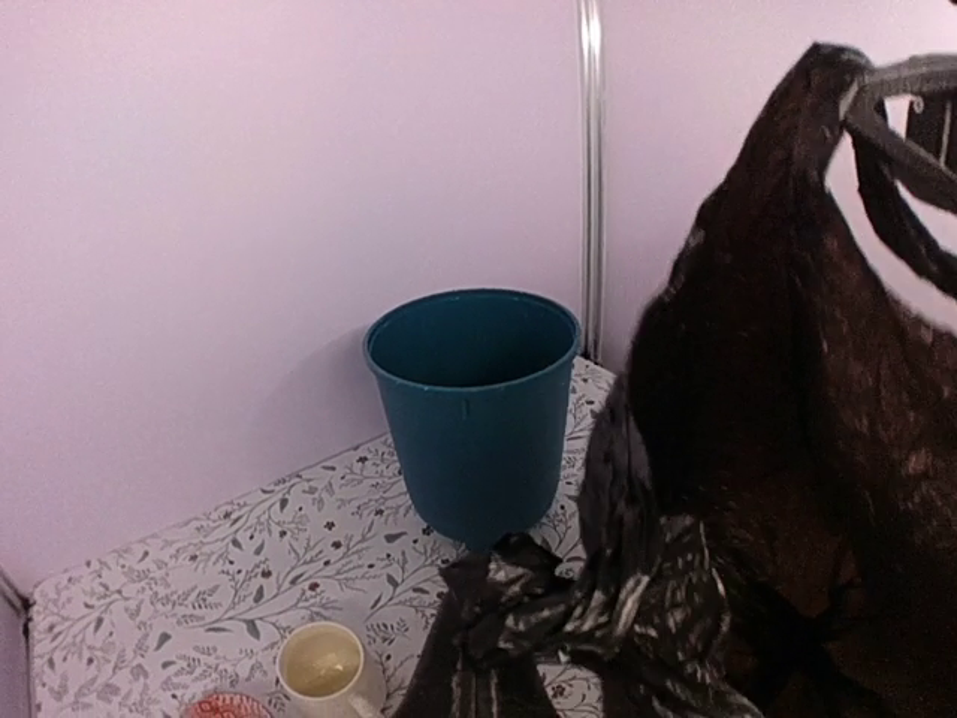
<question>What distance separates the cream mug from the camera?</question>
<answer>Approx. 45.8 centimeters.</answer>
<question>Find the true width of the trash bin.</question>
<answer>Approx. 20.6 centimeters.</answer>
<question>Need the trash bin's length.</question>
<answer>Approx. 32.2 centimeters.</answer>
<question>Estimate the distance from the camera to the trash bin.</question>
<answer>Approx. 47.7 centimeters.</answer>
